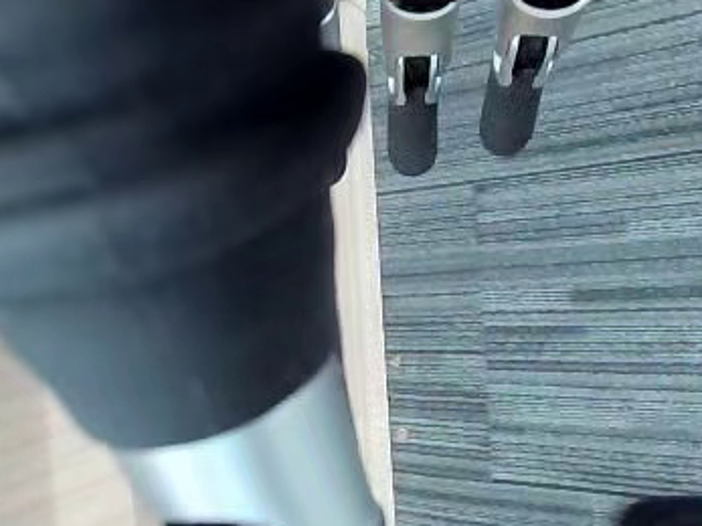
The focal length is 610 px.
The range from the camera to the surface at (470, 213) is 25.5in.
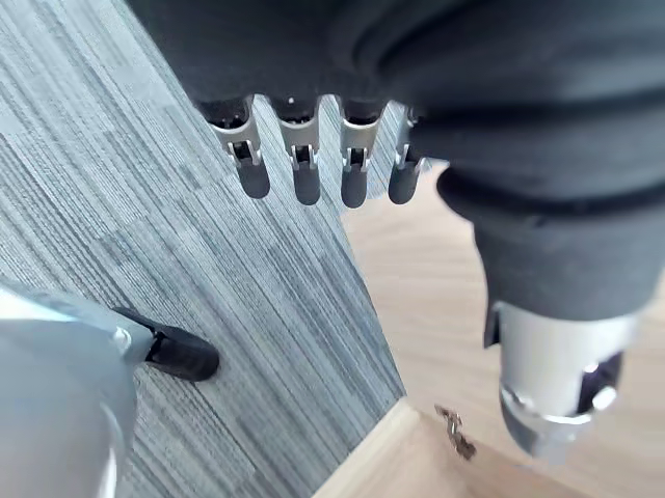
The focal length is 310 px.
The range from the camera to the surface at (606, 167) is 1.5in.
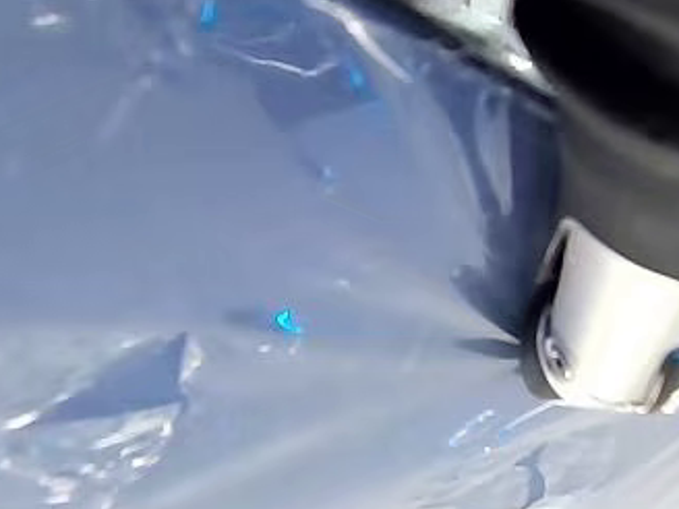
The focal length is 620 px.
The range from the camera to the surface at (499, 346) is 4.1in.
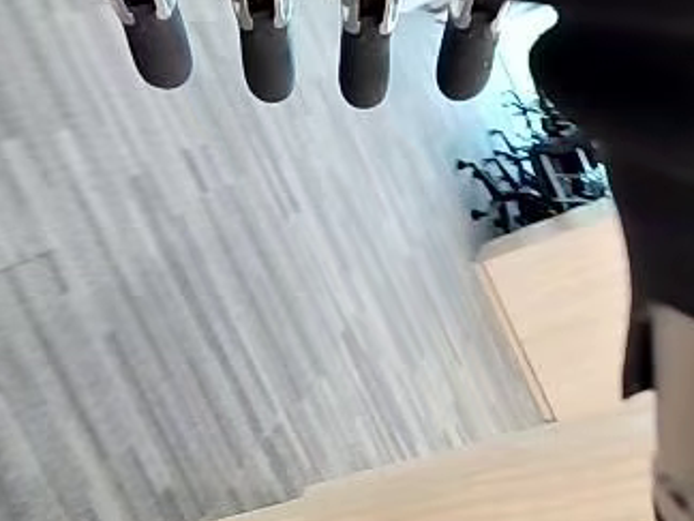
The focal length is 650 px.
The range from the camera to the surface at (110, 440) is 38.3in.
